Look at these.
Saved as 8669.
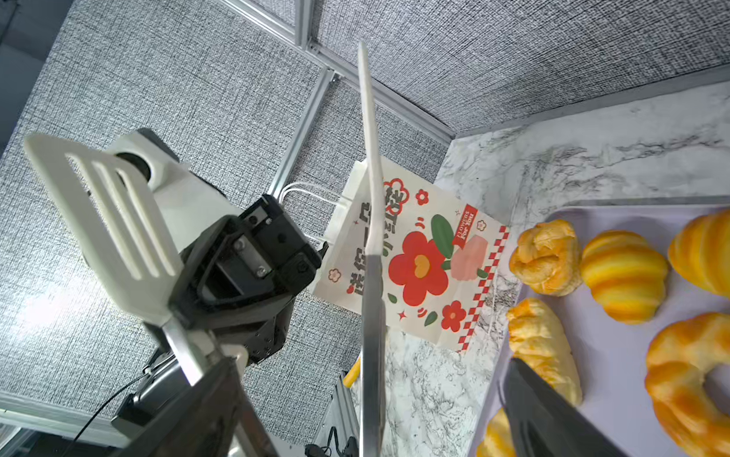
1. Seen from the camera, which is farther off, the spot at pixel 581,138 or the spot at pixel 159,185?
spot at pixel 581,138
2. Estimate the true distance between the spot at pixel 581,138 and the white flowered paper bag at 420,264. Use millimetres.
298
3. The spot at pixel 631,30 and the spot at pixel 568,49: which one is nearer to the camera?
spot at pixel 631,30
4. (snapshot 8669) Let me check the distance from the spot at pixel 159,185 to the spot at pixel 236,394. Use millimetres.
158
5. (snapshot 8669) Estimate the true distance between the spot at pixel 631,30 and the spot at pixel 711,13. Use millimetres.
65
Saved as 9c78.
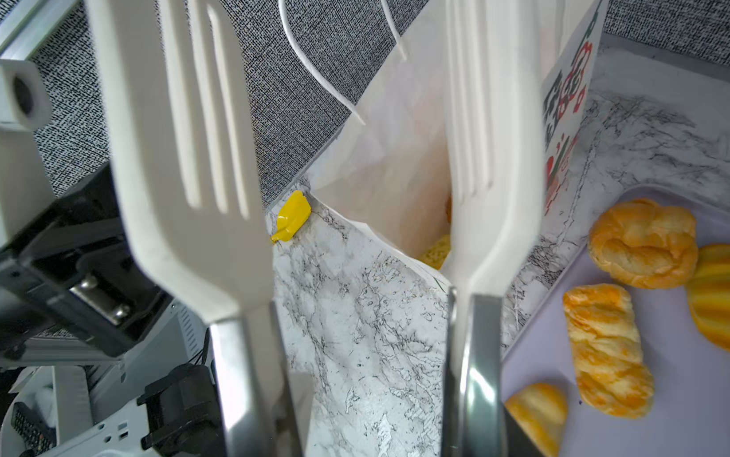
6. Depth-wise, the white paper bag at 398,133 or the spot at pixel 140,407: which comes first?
white paper bag at 398,133
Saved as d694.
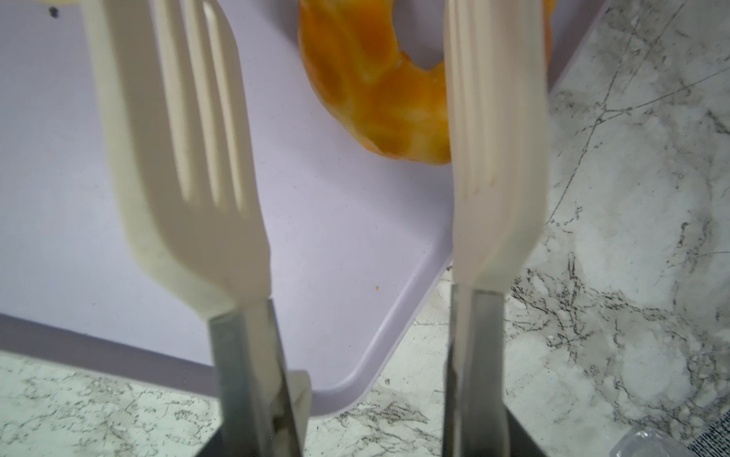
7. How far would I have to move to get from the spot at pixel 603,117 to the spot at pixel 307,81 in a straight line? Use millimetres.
161
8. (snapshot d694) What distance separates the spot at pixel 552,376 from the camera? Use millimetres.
238
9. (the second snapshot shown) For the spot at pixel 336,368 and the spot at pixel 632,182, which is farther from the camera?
spot at pixel 336,368
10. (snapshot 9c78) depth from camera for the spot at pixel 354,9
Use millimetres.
498
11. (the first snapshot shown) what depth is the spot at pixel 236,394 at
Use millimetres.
92
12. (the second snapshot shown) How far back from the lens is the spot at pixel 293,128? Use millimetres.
587
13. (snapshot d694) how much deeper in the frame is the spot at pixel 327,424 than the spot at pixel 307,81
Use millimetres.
93
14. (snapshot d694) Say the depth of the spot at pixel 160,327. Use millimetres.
169
